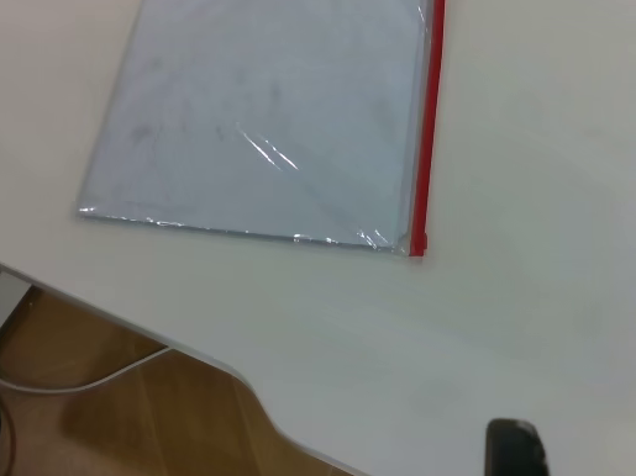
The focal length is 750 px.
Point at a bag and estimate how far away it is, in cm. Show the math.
Pixel: (280, 100)
Endpoints: (115, 84), (434, 111)
Apparent span = sqrt((434 - 115)^2 + (111 - 84)^2) = 320 px
Real span ≈ 23.3 cm
Depth = focal length * real span / apparent span = 750 * 23.3 / 320 = 54.6 cm
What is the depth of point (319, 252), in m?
0.500
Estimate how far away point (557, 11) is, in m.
0.590
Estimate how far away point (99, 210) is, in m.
0.508
